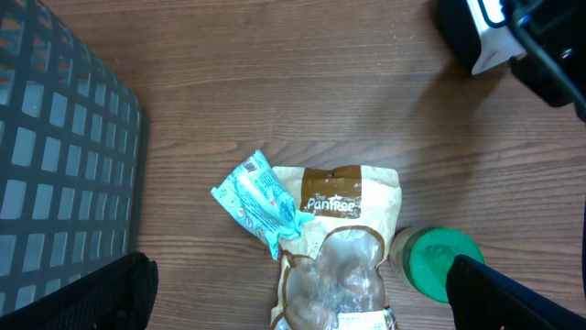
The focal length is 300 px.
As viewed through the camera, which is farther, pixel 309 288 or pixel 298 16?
pixel 298 16

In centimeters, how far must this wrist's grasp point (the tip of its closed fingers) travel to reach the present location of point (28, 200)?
21.7

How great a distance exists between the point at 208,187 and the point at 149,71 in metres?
0.194

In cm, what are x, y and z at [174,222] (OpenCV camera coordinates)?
(-15.1, 7.2, 37.7)

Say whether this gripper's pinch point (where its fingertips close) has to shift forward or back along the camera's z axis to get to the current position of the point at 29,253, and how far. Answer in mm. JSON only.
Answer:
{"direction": "forward", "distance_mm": 114}

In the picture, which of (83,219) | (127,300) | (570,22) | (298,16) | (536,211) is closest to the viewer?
(127,300)

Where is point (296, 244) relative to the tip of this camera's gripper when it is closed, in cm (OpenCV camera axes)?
(0.4, 5.3, 23.5)

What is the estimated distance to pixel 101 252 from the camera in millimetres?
292

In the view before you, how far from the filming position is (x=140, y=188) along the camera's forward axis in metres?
0.389

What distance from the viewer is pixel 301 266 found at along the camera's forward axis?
32.3 cm

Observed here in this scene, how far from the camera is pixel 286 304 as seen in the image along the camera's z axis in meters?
0.323

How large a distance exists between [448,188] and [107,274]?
36.3cm

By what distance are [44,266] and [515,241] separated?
0.458m

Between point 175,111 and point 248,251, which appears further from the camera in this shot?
point 175,111

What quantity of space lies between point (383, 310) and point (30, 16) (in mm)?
392

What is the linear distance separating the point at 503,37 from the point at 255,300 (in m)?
0.407

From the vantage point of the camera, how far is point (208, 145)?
0.393 m

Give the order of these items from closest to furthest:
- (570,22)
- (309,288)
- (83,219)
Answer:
(570,22)
(83,219)
(309,288)

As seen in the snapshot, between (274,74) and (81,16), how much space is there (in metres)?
0.321

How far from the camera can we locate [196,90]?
0.410 metres

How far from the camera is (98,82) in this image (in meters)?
0.286

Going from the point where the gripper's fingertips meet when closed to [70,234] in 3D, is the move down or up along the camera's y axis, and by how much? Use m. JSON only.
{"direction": "down", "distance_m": 0.024}

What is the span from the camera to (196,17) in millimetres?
434

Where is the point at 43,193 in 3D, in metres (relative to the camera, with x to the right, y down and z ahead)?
(-0.187, 0.021, 0.220)

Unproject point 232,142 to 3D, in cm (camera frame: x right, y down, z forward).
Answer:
(-8.1, -3.0, 39.1)

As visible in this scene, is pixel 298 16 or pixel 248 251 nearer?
pixel 248 251

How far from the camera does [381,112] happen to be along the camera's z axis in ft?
1.250
